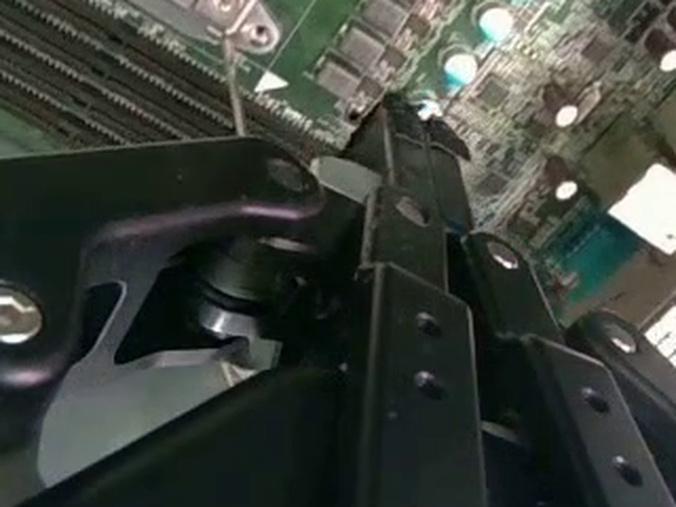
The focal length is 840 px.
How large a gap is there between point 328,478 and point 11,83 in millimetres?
173

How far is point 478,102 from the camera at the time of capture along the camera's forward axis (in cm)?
21.7

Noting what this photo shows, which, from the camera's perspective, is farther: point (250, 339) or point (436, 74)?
point (436, 74)

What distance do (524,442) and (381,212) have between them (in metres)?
0.037

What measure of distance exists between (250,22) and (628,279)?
12.0cm

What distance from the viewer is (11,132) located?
0.726 feet

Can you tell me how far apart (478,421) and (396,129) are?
7.5 cm

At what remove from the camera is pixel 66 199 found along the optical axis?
3.39 inches

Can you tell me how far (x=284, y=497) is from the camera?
7.2 centimetres

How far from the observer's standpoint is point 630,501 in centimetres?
7.9

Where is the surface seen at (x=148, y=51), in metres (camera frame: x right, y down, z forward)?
(-0.048, -0.051, 0.209)

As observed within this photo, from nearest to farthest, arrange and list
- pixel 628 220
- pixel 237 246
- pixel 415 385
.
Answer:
pixel 415 385
pixel 237 246
pixel 628 220

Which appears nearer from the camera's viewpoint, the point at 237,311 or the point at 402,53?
the point at 237,311

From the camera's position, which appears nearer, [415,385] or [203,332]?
[415,385]

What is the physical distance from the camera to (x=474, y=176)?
22.9 centimetres

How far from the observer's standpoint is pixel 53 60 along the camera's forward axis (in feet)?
0.688

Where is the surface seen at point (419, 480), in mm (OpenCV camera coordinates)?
(7, 19, 71)

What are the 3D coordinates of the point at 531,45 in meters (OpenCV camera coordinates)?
(0.049, -0.053, 0.208)

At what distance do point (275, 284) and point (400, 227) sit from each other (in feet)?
0.060

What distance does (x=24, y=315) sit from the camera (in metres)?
0.071

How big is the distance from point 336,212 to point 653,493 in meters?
0.056

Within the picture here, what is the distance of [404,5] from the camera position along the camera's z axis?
0.199m

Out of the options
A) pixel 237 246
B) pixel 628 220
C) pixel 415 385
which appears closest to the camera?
pixel 415 385
